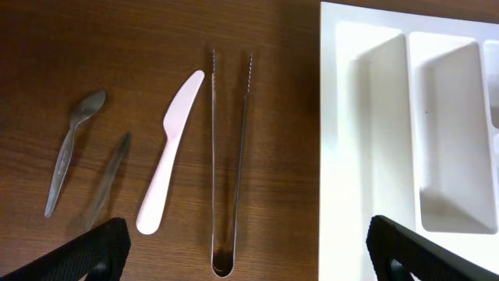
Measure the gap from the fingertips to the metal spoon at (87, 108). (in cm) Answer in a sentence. The metal spoon at (87, 108) is 23.8 centimetres away.
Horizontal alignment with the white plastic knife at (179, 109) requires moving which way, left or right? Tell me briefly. Left.
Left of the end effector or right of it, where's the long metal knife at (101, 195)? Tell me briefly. Hmm, left.
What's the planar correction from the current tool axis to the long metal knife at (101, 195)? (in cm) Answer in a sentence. Go 14.2 centimetres to the left and 8.1 centimetres down.
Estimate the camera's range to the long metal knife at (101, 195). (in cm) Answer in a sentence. It's roughly 24.2 centimetres from the lens.
